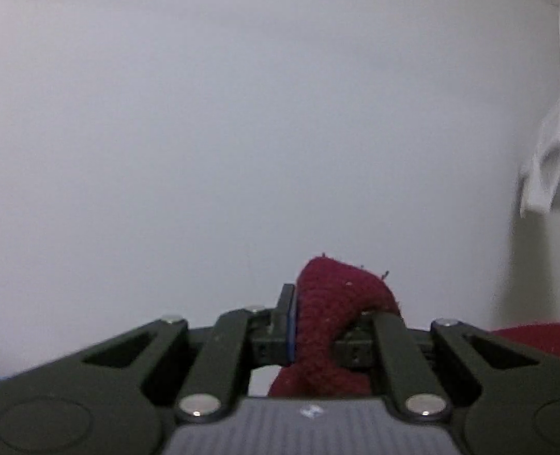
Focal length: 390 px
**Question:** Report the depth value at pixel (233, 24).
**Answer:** 66.7 centimeters

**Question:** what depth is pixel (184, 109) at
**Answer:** 68.6 centimeters

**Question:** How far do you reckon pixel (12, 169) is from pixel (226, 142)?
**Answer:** 47.7 centimeters

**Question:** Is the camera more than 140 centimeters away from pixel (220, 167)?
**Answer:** no

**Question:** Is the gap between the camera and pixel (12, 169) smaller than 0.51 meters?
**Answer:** no

